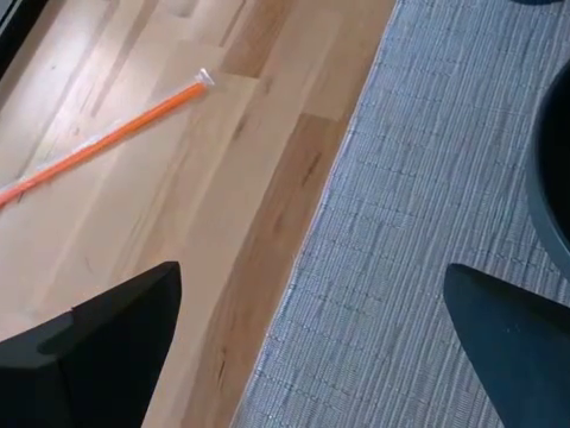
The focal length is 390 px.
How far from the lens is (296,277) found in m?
0.244

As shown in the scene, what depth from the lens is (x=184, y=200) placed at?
0.284 m

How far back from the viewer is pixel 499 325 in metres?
0.083

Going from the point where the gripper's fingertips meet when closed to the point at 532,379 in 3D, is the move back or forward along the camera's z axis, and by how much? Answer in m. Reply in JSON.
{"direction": "back", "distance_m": 0.035}

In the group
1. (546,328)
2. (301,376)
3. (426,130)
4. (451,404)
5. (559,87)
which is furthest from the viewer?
(426,130)

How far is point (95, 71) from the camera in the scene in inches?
13.79

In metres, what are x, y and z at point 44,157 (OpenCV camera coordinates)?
(-0.211, -0.050, 0.336)

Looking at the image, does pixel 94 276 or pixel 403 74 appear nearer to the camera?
pixel 403 74

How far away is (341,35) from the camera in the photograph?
11.36 inches

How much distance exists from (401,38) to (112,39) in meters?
0.260

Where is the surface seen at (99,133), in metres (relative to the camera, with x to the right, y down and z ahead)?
(-0.158, -0.068, 0.326)

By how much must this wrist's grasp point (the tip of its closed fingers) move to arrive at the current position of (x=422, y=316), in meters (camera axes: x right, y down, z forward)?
(0.068, 0.038, 0.108)

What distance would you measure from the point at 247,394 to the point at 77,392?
188mm

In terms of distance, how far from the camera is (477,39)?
0.844ft

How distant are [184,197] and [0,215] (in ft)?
0.588

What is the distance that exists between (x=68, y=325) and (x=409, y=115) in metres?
0.240

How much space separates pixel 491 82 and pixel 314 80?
0.388 feet

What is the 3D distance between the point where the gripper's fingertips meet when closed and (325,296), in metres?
0.131

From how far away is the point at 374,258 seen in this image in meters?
0.235

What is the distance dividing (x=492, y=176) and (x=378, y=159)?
68 mm

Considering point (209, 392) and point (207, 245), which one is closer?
point (209, 392)

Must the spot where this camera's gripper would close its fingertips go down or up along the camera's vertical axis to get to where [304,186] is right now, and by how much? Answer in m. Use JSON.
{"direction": "up", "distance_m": 0.039}

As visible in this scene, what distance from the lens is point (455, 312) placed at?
103 mm

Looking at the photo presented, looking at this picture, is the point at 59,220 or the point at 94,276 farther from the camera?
the point at 59,220

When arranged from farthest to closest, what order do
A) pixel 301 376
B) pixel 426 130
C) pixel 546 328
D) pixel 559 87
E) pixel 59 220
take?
pixel 59 220 > pixel 426 130 > pixel 301 376 > pixel 559 87 > pixel 546 328

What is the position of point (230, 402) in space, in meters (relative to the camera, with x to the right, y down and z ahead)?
(-0.033, 0.115, 0.233)

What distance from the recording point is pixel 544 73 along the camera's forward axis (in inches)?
9.40
